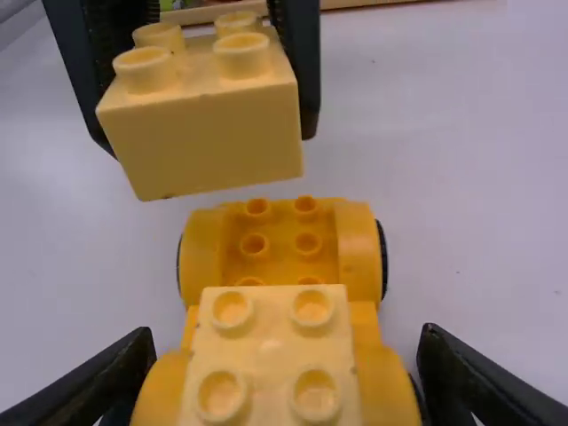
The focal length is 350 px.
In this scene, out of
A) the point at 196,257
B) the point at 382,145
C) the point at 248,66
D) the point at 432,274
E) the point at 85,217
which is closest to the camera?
the point at 248,66

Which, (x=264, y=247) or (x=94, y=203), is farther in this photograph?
(x=94, y=203)

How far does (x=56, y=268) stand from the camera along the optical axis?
135mm

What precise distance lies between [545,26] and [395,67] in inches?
5.41

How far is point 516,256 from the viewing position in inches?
4.87

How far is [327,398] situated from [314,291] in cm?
2.0

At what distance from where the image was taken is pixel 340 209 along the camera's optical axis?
10.1 cm

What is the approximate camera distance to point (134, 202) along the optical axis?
0.521 ft

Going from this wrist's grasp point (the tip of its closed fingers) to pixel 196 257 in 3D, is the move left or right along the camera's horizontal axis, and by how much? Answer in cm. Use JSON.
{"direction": "left", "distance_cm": 2.5}

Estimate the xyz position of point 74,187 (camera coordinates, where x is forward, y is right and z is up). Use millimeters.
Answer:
(170, -104, 14)

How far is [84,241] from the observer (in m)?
0.144

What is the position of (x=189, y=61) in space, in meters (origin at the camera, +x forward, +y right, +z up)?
(0.072, -0.020, 0.032)

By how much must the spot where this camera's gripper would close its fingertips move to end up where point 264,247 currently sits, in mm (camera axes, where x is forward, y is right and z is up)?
(6, -7, 26)

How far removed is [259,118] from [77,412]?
0.062 meters

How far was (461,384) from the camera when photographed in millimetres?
72

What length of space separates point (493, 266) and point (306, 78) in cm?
9.9

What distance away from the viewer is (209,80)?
0.063m

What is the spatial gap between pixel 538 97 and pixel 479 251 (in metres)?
0.130

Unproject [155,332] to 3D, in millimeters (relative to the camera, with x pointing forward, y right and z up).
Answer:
(114, -42, -38)

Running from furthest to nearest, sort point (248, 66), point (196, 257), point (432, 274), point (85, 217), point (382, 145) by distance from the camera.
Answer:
point (382, 145)
point (85, 217)
point (432, 274)
point (196, 257)
point (248, 66)

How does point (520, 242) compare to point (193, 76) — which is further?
point (520, 242)

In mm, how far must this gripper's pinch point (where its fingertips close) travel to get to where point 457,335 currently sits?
53

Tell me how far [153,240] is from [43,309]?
44 mm

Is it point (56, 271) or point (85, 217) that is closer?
point (56, 271)

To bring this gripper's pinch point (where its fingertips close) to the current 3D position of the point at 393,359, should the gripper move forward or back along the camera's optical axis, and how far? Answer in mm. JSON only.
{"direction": "back", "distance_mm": 23}

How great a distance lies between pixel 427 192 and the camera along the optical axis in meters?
0.150

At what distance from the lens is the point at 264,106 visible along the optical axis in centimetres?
6.2
